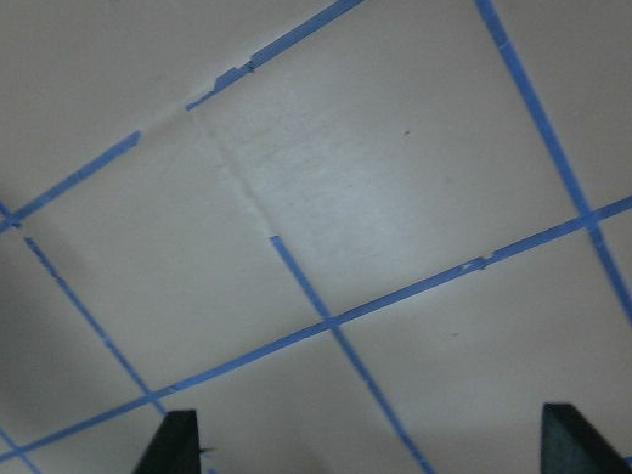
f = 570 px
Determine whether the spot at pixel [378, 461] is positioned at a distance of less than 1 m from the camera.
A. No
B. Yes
B. Yes
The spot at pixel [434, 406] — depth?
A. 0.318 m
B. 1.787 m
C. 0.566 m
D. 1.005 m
C. 0.566 m
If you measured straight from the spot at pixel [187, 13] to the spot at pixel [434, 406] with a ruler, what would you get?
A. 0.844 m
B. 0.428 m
B. 0.428 m
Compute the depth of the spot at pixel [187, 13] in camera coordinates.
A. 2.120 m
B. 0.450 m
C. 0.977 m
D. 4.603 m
B. 0.450 m
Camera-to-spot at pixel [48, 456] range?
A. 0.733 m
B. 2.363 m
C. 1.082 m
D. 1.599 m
A. 0.733 m
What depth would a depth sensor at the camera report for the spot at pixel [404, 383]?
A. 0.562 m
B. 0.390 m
A. 0.562 m
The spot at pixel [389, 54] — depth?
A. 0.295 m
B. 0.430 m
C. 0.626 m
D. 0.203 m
B. 0.430 m
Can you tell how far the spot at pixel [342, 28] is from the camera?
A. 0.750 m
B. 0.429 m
B. 0.429 m
